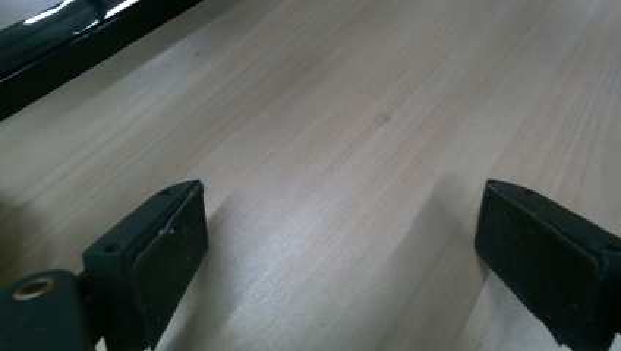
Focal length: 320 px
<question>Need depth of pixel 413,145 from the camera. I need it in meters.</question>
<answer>0.12 meters</answer>
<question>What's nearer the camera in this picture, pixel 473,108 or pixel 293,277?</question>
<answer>pixel 293,277</answer>
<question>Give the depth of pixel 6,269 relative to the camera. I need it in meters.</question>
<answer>0.10 meters</answer>
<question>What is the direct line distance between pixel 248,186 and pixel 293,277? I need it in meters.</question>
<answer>0.03 meters</answer>
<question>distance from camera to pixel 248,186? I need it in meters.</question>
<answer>0.11 meters</answer>
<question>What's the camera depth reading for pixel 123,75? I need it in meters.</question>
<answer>0.13 meters</answer>
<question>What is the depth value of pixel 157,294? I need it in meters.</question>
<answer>0.06 meters</answer>
